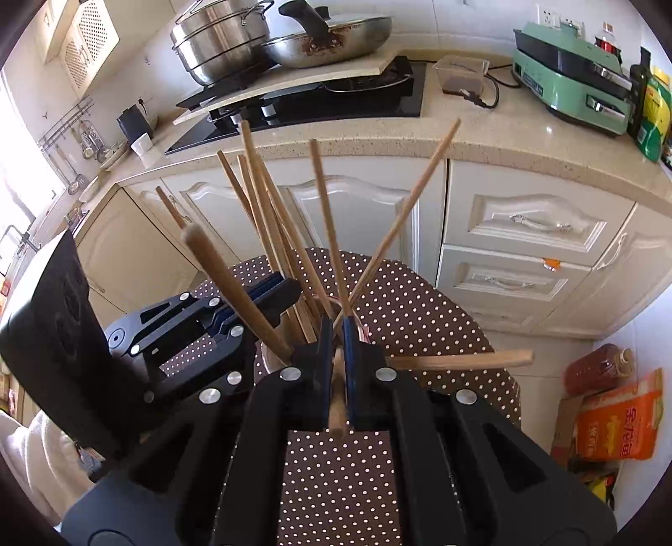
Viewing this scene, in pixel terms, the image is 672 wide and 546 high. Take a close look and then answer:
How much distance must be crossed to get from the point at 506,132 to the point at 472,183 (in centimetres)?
10.9

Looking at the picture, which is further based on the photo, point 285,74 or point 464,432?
point 285,74

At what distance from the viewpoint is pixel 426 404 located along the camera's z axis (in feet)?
0.21

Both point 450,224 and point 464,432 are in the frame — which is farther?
point 450,224

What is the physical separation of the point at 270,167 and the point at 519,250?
0.55m

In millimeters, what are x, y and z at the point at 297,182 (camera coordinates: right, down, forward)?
(-83, -159, 516)

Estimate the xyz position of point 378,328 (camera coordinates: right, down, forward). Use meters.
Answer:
(0.047, 0.080, 0.289)

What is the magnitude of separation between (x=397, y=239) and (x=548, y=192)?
1.136 feet

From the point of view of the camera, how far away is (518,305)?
0.61 m

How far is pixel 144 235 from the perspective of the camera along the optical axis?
3.200ft

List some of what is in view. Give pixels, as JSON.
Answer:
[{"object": "orange bag", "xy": [618, 424]}, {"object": "chopstick", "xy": [337, 399]}]

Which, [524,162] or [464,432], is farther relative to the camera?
[524,162]

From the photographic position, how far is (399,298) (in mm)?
303

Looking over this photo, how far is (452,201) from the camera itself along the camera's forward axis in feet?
1.40

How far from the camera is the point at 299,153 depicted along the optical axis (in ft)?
1.43

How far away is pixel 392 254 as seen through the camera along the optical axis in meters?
0.63

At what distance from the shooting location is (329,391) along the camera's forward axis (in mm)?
75

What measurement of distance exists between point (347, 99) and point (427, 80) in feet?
0.69
